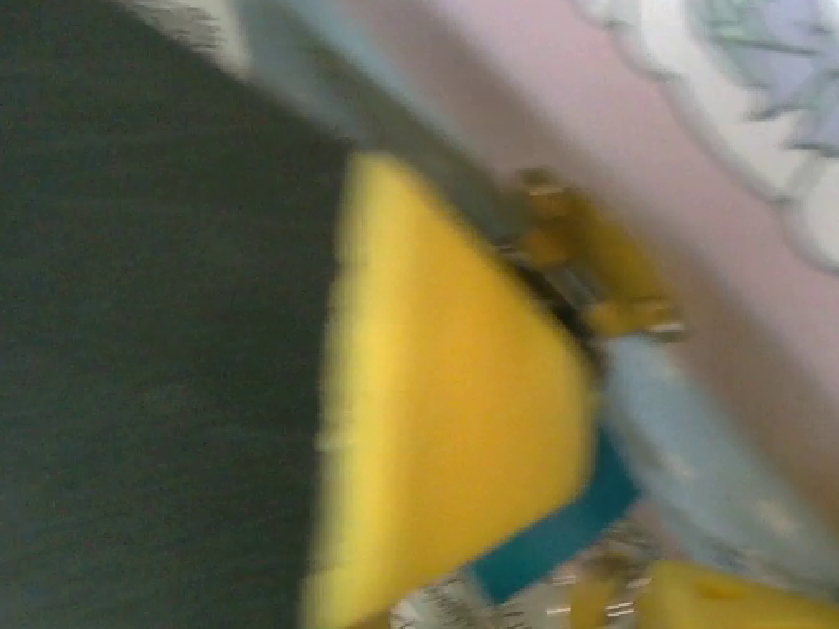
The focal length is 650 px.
Input: How far sideways, vertically and forward or back is the small brass key from the tool tip? No need to be exact. Tell me briefly.
Output: I'd say 16 millimetres to the right, 27 millimetres down and 20 millimetres forward.
Input: Up or down, going by the wrist camera, to point the end effector at the teal padlock? Tell me briefly.
Output: Up from the camera's view.
Input: How far is the teal padlock displaced sideways from the gripper fingers? No need to be exact. Tell me briefly.
Output: Best guess: 4 millimetres to the right.
